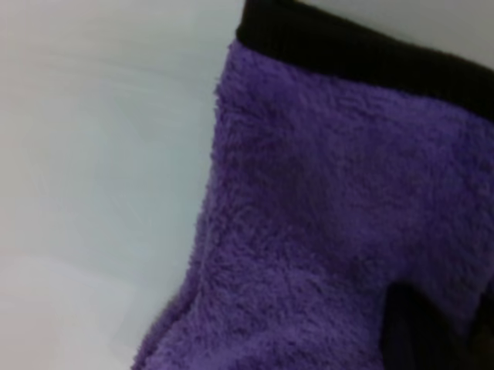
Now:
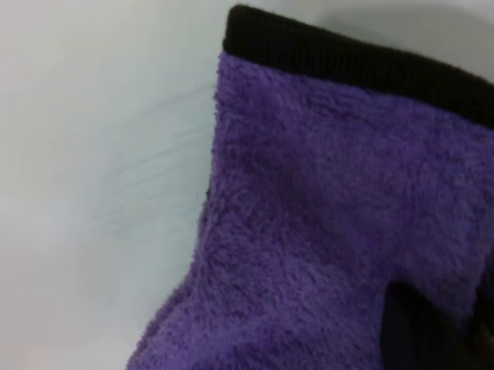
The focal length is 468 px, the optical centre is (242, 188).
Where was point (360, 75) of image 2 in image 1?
moved
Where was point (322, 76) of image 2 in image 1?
moved
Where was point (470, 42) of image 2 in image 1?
out of view
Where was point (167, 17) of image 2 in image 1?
out of view
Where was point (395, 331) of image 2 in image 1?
on the gripper
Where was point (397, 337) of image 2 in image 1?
on the gripper
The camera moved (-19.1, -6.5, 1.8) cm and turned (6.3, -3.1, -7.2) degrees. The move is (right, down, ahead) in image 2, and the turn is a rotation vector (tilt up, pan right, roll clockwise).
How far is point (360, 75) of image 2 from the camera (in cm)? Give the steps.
Same point in image 1: it moved, so can't triangulate
Estimated depth ≈ 12.0 cm
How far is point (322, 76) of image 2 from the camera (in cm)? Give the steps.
Same point in image 1: it moved, so can't triangulate
Estimated depth ≈ 12.1 cm
